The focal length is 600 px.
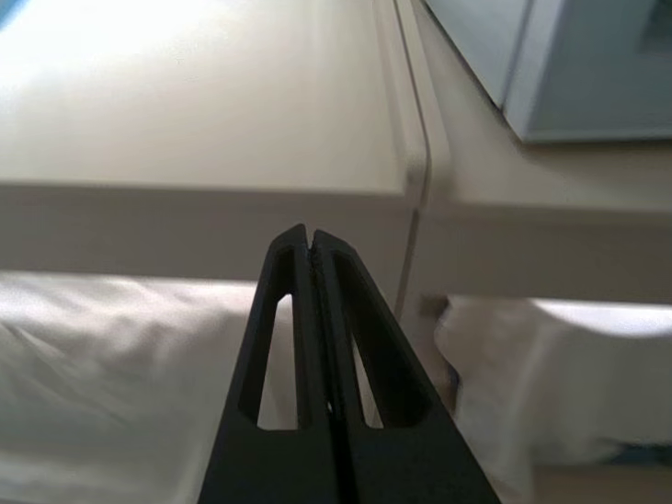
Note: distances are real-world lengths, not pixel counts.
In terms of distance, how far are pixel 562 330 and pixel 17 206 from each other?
582mm

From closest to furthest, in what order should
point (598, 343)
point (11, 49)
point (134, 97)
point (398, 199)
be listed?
point (398, 199) < point (134, 97) < point (11, 49) < point (598, 343)

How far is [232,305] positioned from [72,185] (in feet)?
1.050

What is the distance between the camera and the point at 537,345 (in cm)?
73.6

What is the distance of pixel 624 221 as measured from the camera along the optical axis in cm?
45.1

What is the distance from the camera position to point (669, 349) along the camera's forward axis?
728mm

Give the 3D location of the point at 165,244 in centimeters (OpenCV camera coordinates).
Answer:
(-13.6, -0.6, 46.5)

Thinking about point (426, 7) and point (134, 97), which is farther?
point (426, 7)

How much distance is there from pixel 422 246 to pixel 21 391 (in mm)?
583

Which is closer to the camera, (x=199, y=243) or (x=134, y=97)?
(x=199, y=243)

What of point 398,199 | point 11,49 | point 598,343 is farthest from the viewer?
point 598,343

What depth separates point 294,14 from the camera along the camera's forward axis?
0.702 meters

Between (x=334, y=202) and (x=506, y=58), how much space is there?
188mm

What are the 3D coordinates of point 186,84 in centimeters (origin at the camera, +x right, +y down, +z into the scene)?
(-14.0, -15.6, 55.2)

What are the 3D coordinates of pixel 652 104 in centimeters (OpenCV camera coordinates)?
(22.9, -10.8, 47.8)

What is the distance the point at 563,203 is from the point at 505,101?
0.353 ft

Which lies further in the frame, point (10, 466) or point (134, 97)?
point (10, 466)

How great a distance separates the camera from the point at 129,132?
1.571 feet

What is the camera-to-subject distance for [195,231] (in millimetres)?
456

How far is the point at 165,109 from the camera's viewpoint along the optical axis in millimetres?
512

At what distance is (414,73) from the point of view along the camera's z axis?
1.751 feet

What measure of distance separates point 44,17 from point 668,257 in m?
0.679

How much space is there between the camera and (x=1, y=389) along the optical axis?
746 mm
